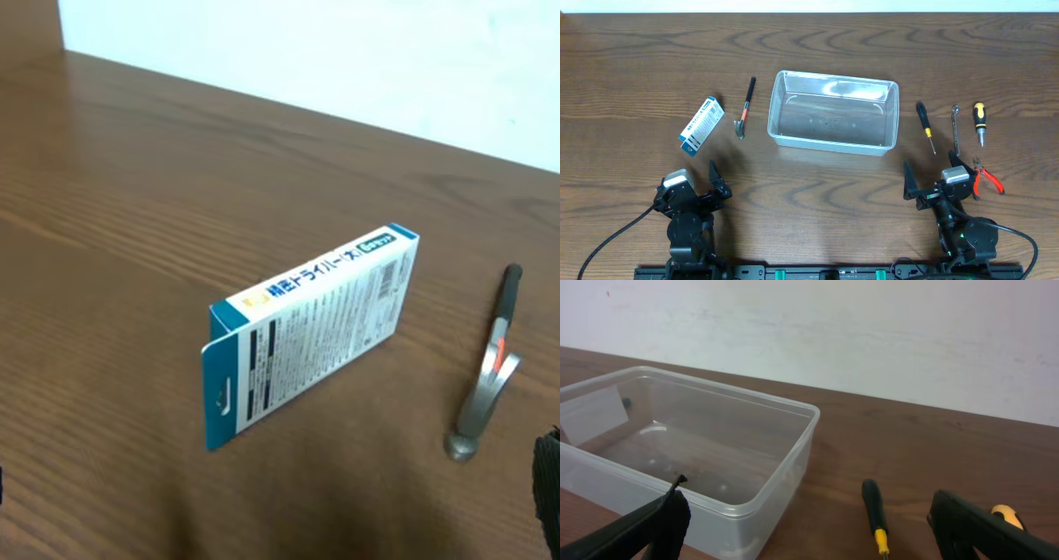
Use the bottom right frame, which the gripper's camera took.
If the hand keeps moving straight where it points, how far until the fingertips are level with the black-handled screwdriver near (874, 514)?
(A) 6.8 cm
(B) 14.9 cm
(C) 3.1 cm
(D) 1.4 cm
(B)
Distance and direction, both horizontal and vertical, from the gripper's aim to the black-handled screwdriver near (874, 514)?
(A) 7.7 cm to the left, 15.1 cm down
(B) 7.7 cm to the left, 15.1 cm up
(C) 7.7 cm to the right, 15.1 cm up
(D) 7.7 cm to the right, 15.1 cm down
(D)
